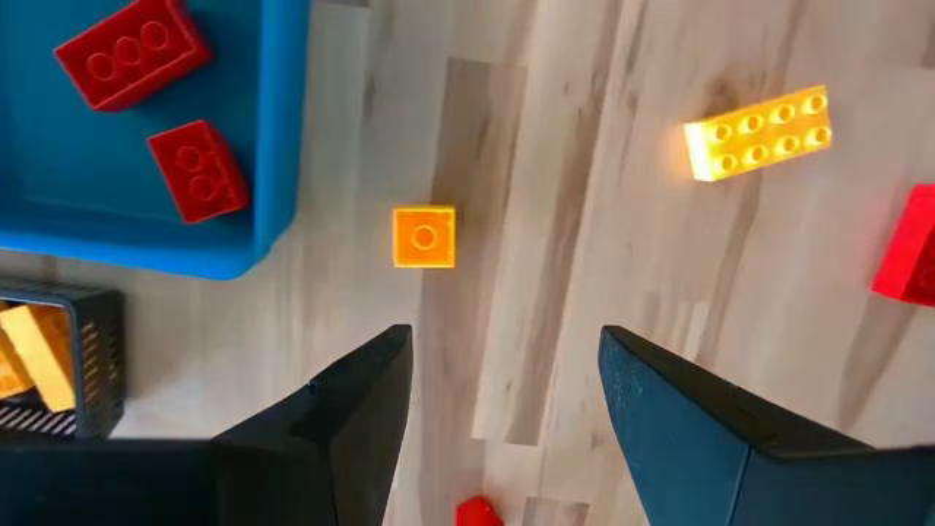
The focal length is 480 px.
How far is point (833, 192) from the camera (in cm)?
27.1
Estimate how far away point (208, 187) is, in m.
0.255
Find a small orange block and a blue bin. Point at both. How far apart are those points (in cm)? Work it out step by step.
Small orange block: at (424, 238), depth ≈ 26.0 cm
Blue bin: at (146, 219), depth ≈ 27.8 cm
Offset across the image ≈ 16.7 cm
Depth offset = 27.8 − 26.0 = 1.8 cm
Total distance = √(offset across the image² + depth offset²) = √(16.7² + 1.8²) = 16.8 cm
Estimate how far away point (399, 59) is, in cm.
25.8
